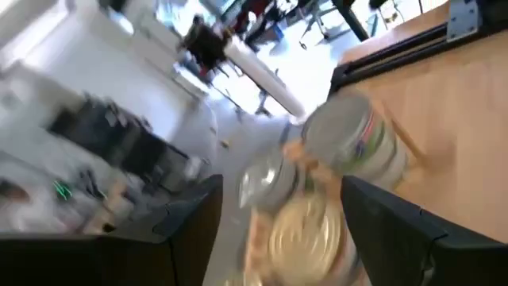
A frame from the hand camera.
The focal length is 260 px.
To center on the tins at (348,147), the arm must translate right.
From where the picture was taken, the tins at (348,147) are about 28.0 cm away.
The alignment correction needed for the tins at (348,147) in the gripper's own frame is 9.0 cm to the right and 4.2 cm down.
